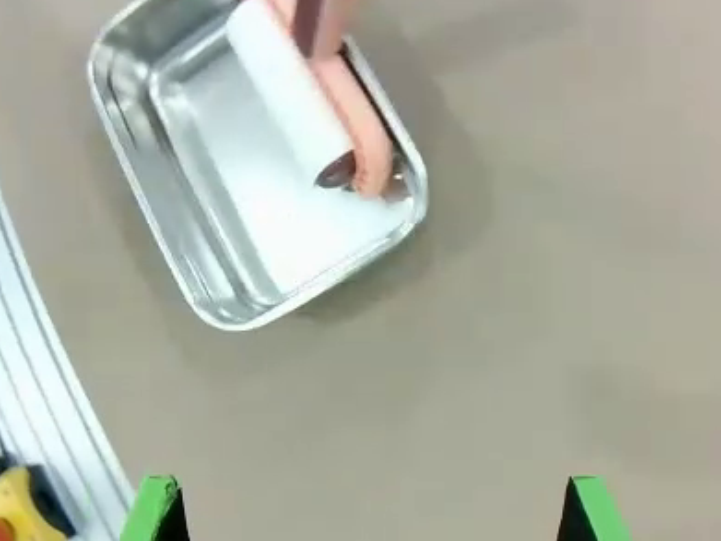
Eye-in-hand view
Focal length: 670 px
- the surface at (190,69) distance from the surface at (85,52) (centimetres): 8.5
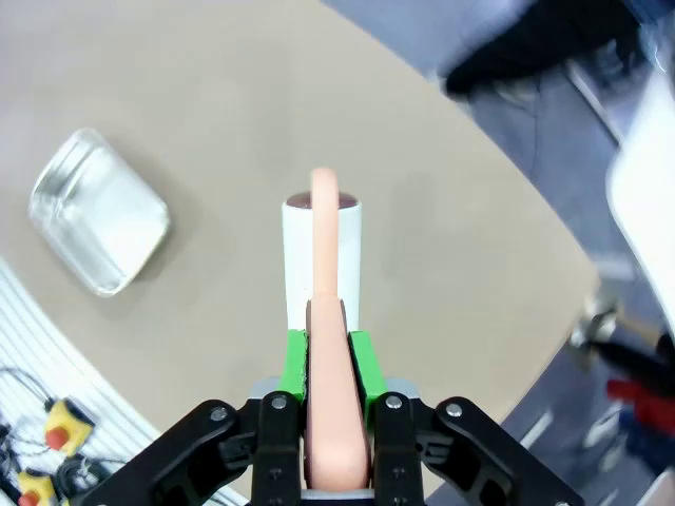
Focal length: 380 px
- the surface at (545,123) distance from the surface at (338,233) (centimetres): 159.5
